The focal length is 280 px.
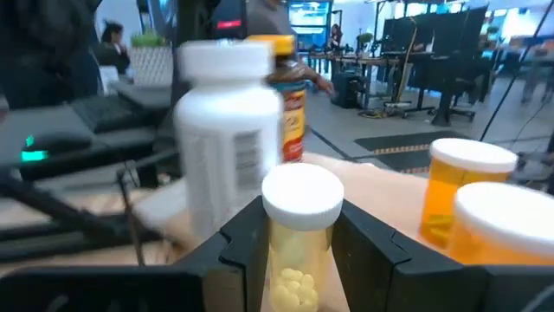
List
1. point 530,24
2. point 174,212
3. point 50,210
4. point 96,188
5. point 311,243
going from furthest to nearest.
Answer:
1. point 530,24
2. point 96,188
3. point 50,210
4. point 174,212
5. point 311,243

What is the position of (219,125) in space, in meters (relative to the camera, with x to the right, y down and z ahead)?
(-0.030, -0.016, 0.150)

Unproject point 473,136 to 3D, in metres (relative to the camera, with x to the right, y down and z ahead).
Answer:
(2.414, -0.237, 3.375)

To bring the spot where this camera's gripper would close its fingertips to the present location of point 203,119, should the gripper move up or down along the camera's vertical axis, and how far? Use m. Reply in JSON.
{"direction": "up", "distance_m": 0.038}

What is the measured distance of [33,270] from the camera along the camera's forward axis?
3.5 centimetres

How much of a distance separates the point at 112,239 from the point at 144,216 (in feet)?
0.74

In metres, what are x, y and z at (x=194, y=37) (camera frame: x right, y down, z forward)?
(-0.108, -0.158, 0.374)

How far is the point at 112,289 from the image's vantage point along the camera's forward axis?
0.115ft

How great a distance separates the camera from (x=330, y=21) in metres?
5.14

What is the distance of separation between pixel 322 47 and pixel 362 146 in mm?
2927

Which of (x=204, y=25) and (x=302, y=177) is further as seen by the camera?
(x=204, y=25)

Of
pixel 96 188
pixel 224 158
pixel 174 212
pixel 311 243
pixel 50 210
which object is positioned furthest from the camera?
pixel 96 188

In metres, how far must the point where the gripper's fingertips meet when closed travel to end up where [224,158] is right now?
0.06

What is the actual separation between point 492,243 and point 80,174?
2.404ft

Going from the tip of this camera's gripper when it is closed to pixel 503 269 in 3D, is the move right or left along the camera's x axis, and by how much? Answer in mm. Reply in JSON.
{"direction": "right", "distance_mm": 18}

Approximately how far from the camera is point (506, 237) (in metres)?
0.11

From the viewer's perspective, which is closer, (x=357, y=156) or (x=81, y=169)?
(x=81, y=169)

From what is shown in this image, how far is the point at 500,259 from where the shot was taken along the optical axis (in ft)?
0.35

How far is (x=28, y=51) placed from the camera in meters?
0.20

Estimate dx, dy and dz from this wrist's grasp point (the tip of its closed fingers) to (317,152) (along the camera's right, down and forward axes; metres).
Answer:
(0.442, -0.061, 2.906)

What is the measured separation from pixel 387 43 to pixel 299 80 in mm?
4676

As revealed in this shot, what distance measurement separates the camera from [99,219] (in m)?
0.40

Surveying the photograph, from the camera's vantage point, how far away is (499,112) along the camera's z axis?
4098 millimetres

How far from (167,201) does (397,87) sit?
469.6 centimetres

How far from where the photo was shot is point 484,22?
11.257 feet

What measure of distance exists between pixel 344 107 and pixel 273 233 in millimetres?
5020

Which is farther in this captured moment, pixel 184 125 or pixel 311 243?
pixel 184 125
